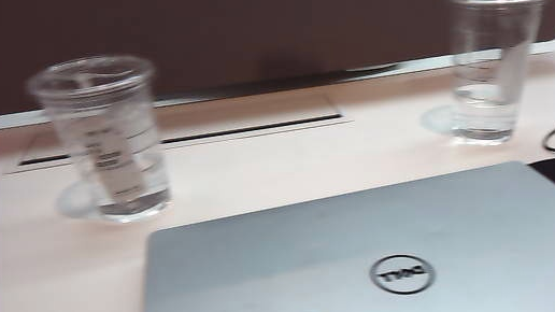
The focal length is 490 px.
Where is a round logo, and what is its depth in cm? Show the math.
Position in the image: (397, 273)
Opposite edges: (370, 274), (433, 274)
Apparent size = 433 - 370 = 63 px
Real size ≈ 4.1 cm
Distance from the camera = focal length * real size / apparent size = 490 * 4.1 / 63 = 31.9 cm
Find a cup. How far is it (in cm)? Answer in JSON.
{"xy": [96, 99], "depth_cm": 36.6}
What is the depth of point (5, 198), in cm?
48.4
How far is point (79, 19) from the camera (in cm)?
59.7
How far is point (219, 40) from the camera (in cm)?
65.2
